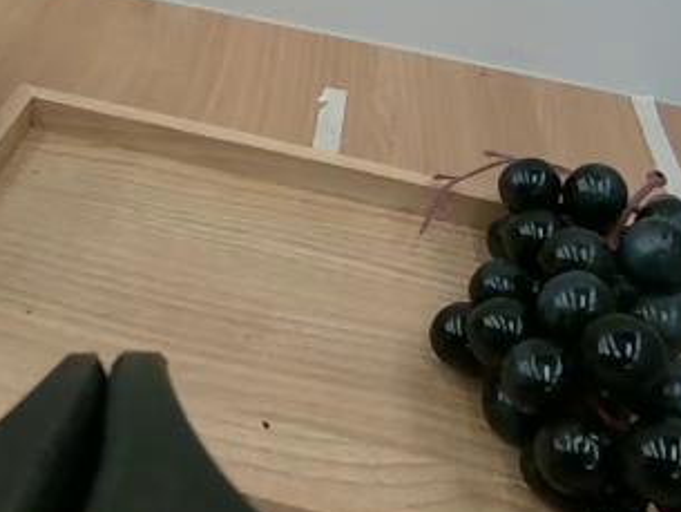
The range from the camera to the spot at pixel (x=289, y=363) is 28.5 cm.
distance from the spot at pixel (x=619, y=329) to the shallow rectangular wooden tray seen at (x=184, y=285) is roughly 13.8 cm
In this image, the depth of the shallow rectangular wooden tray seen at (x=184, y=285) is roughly 29.9 cm.
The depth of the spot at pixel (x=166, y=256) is 30.7 cm.
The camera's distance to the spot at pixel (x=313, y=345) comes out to 29.3 cm.
